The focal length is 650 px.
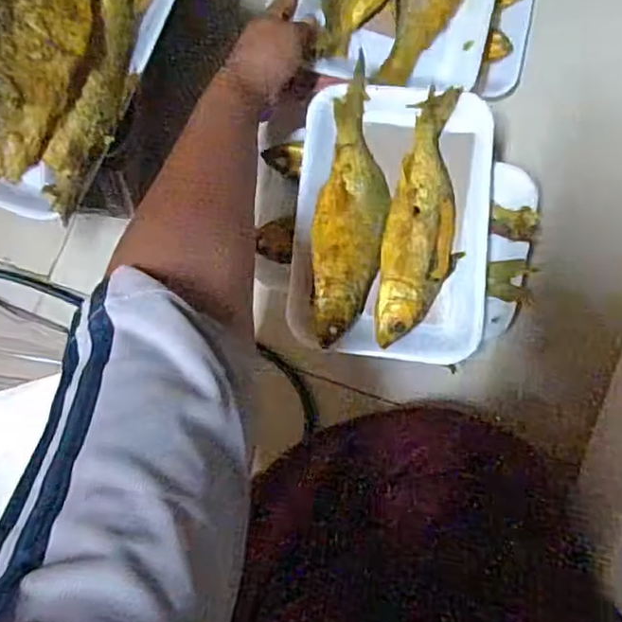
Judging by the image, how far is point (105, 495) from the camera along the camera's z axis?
20.1cm

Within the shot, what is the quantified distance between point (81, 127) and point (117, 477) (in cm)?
24.3

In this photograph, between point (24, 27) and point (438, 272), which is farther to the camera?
point (438, 272)

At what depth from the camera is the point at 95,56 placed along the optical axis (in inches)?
14.69

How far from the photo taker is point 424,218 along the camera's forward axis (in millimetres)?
441

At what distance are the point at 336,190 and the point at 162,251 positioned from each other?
18.4 centimetres

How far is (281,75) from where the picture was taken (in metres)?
0.424

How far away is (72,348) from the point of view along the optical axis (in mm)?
270

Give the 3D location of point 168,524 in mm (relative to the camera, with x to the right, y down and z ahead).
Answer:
(-43, 63, 200)

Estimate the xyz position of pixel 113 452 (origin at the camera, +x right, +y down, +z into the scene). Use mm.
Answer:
(-65, 46, 215)

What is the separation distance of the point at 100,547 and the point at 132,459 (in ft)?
0.106

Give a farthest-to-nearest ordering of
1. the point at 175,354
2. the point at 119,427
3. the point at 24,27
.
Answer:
the point at 24,27 > the point at 175,354 > the point at 119,427

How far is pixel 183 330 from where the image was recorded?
26.0 cm

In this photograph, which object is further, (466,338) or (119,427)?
(466,338)

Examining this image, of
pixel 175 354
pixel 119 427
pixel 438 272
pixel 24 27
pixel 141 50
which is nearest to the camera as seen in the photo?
pixel 119 427

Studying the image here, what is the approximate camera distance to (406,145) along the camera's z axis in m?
0.457

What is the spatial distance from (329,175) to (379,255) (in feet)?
0.216

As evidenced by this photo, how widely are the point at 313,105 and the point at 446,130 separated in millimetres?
96

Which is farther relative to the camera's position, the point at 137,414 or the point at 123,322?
the point at 123,322

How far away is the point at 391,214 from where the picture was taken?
447 mm

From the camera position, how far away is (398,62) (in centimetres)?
48.3

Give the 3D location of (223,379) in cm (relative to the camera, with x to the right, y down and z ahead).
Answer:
(-3.4, 2.6, 25.8)

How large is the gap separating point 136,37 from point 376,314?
0.797ft
